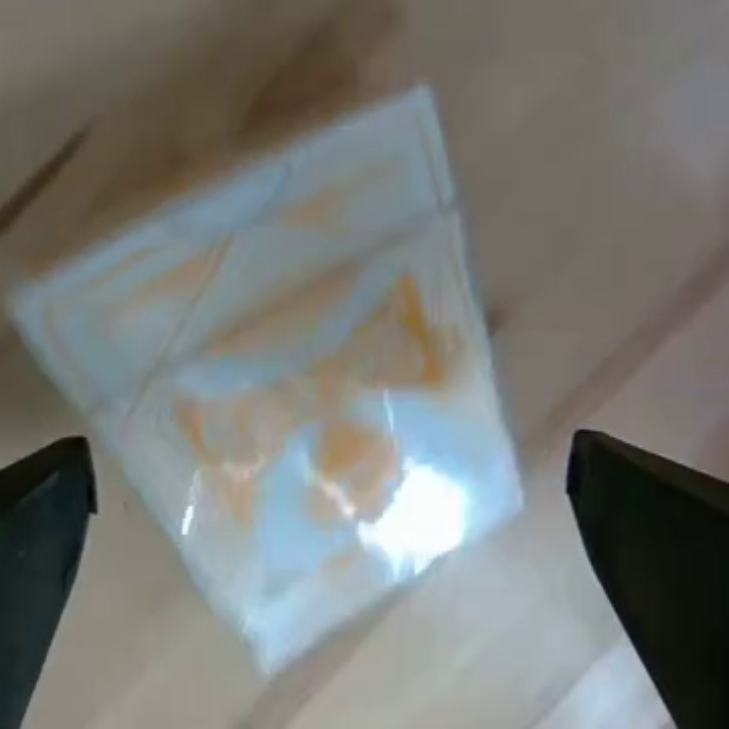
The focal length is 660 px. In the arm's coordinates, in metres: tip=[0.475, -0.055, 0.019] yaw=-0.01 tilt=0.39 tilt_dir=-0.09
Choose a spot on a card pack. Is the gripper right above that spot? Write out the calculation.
Card pack: pixel (286, 466)
Spot straight below the gripper: (329, 455)
Gap right in the picture ≈ -0.008 m
Gap up in the picture ≈ -0.001 m
Picture right, in the arm's axes = (cos(yaw), sin(yaw)) = (cos(-0.01), sin(-0.01)) = (1.000, -0.010)
Picture up, in the arm's axes = (-sin(yaw), cos(yaw)) = (0.010, 1.000)
Move = gap right * picture right + gap up * picture up = -0.008 * (1.000, -0.010) + (-0.001) * (0.010, 1.000) = (-0.008, -0.001) m
Target = tip + move = (0.475, -0.055) + (-0.008, -0.001) = (0.467, -0.056) m
Length of the move = sqrt((-0.008)^2 + (-0.001)^2) = 0.008 m
Lined up (within 0.02 m)? 0.008 < 0.02, so yes
